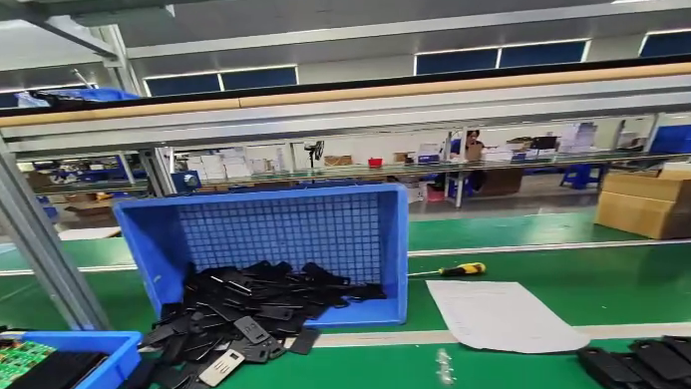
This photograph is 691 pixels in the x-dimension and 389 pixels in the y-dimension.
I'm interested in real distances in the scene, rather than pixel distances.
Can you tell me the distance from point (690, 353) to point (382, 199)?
0.542m

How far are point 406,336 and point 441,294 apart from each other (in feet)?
0.622

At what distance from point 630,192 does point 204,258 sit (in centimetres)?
130.1

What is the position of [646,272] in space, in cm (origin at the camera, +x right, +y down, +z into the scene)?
(96.7, 34.0, 107.7)

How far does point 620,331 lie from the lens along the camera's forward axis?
19.88 inches

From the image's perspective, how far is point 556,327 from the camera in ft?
1.752

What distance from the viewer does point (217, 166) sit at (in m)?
3.822

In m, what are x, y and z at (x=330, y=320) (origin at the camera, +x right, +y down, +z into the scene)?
(-0.027, 0.320, 0.560)

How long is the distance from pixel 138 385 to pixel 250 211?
1.496 feet

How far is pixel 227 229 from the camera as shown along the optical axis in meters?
0.680

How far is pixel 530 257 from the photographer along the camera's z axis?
3.555ft

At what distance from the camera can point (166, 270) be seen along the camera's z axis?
568 mm

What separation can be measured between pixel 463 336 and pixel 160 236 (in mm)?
611

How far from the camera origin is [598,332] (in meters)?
0.505

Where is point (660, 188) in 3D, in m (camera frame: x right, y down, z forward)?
(0.917, -0.009, 1.054)

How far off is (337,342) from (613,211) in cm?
112.9

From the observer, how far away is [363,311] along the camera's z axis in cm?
60.7

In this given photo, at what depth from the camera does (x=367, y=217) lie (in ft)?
2.268
